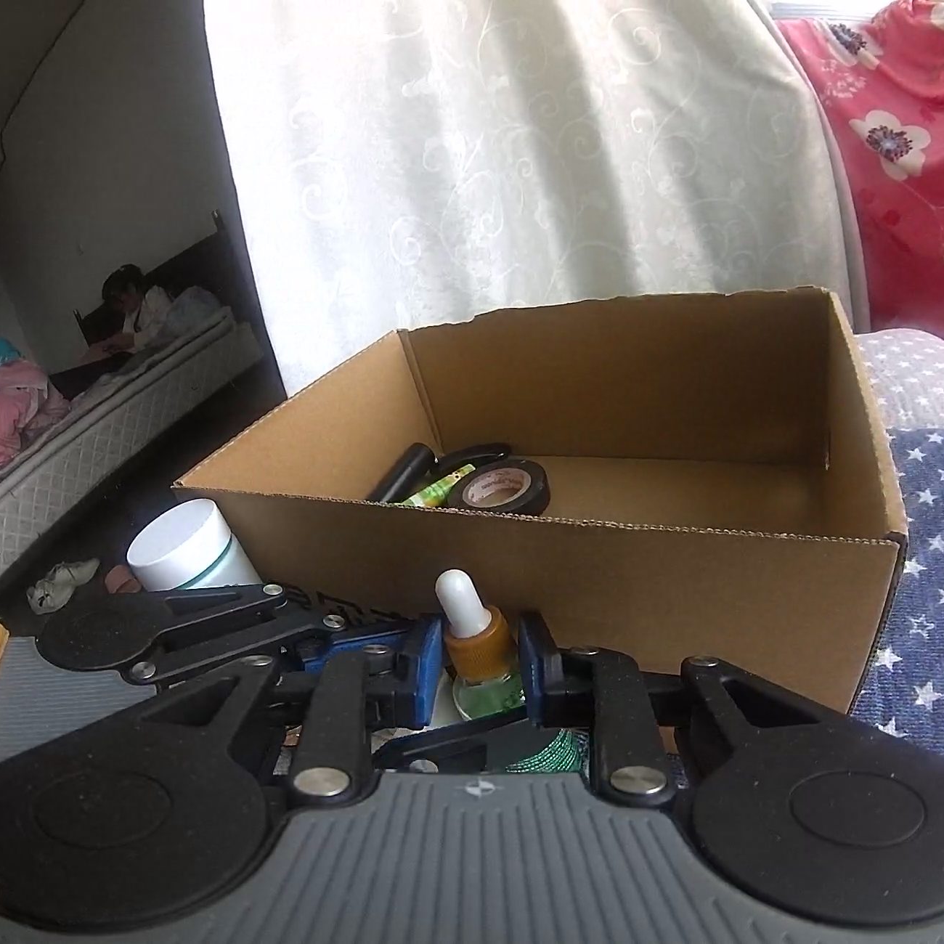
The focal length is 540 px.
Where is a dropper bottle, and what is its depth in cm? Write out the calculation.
Location: (486, 686)
Opposite edges: (468, 574), (491, 713)
Apparent span = √((491 - 468)² + (713 - 574)²) = 141 px
Actual span ≈ 3.7 cm
Distance from the camera = focal length · actual span / apparent span = 540 · 3.7 / 141 = 14.2 cm
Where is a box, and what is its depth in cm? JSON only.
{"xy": [725, 513], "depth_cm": 27.9}
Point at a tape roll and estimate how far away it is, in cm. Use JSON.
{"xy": [511, 486], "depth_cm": 35.4}
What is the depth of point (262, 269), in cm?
42.4
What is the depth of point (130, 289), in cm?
209.8
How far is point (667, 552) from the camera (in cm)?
11.7
